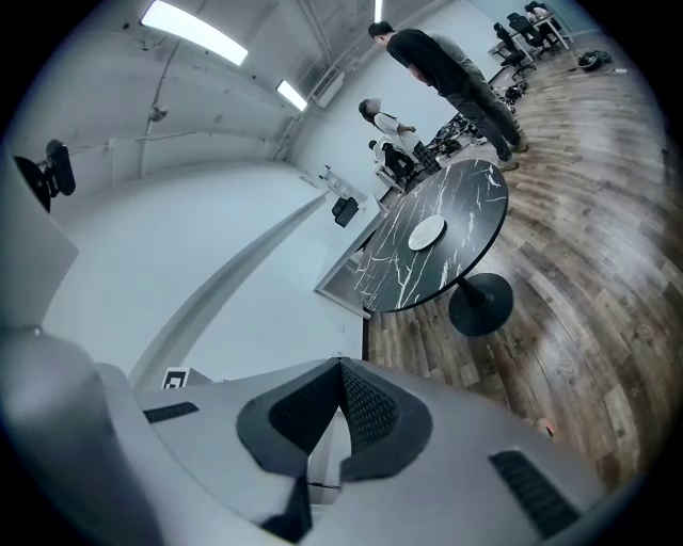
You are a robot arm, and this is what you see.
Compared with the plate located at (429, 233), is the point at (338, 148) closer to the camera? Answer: Nope.
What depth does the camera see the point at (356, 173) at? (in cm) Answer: 398.9
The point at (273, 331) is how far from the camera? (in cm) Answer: 111.9
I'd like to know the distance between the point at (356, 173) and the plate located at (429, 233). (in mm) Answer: 4383
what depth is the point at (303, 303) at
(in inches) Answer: 57.8
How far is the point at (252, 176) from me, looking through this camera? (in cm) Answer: 231.8
